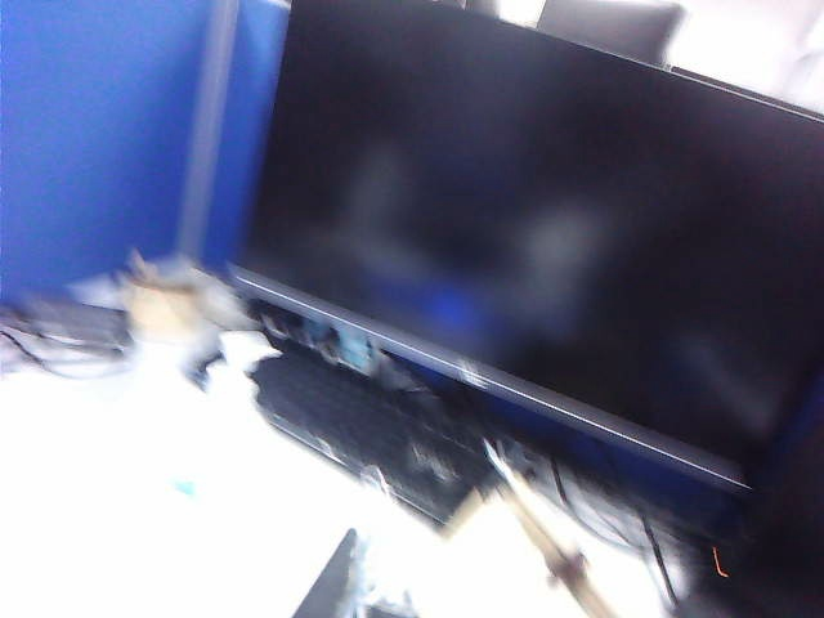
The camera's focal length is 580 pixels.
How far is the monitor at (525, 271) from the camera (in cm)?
57.7
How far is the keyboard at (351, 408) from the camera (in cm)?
71.3
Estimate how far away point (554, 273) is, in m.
0.590
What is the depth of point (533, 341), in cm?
62.5
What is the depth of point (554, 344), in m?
0.620
